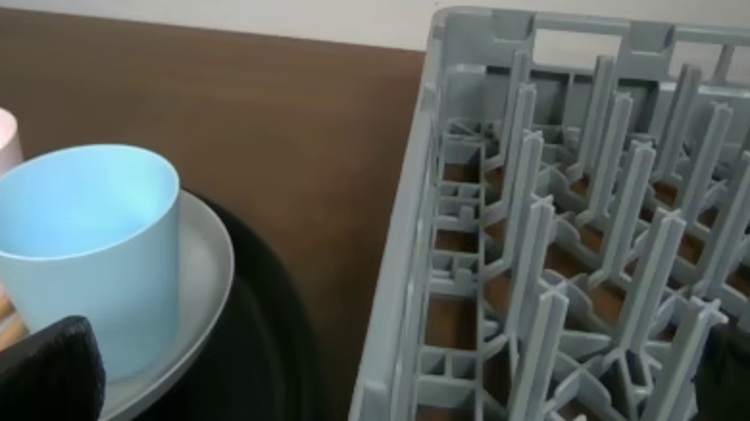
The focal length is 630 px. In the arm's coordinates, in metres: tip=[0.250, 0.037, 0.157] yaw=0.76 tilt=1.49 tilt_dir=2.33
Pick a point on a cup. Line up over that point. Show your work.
Cup: at (79, 214)
Where the gripper would land: below the image
Gap right in the image ≈ -0.143 m
Gap up in the image ≈ 0.160 m
Image right, in the arm's axes = (cos(yaw), sin(yaw)) = (cos(0.76), sin(0.76)) = (0.725, 0.689)
Image up, in the arm's axes = (-sin(yaw), cos(yaw)) = (-0.689, 0.725)
Move = gap right * image right + gap up * image up = -0.143 * (0.725, 0.689) + 0.160 * (-0.689, 0.725) = (-0.214, 0.017) m
Goal = tip + move = (0.250, 0.037) + (-0.214, 0.017) = (0.036, 0.054) m
Length of the move = sqrt((-0.214)^2 + 0.017^2) = 0.215 m
Lined up to begin with (within 0.02 m)? 0.215 >= 0.02, so no
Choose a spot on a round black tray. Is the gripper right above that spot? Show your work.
Round black tray: at (237, 420)
Where the gripper would land: below the image
Gap right in the image ≈ -0.063 m
Gap up in the image ≈ 0.101 m
Image right, in the arm's axes = (cos(yaw), sin(yaw)) = (cos(0.76), sin(0.76)) = (0.725, 0.689)
Image up, in the arm's axes = (-sin(yaw), cos(yaw)) = (-0.689, 0.725)
Move = gap right * image right + gap up * image up = -0.063 * (0.725, 0.689) + 0.101 * (-0.689, 0.725) = (-0.115, 0.030) m
Goal = tip + move = (0.250, 0.037) + (-0.115, 0.030) = (0.135, 0.067) m
Length of the move = sqrt((-0.115)^2 + 0.030^2) = 0.119 m
Lined up (within 0.02 m)? 0.119 >= 0.02, so no
